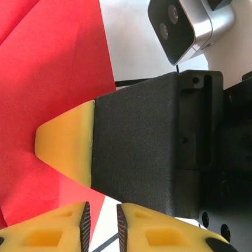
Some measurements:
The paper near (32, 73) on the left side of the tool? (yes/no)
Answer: Yes
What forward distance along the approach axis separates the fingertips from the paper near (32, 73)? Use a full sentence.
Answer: Depth-wise, along the approach, the paper near (32, 73) lies in front of the fingers by 5 cm.
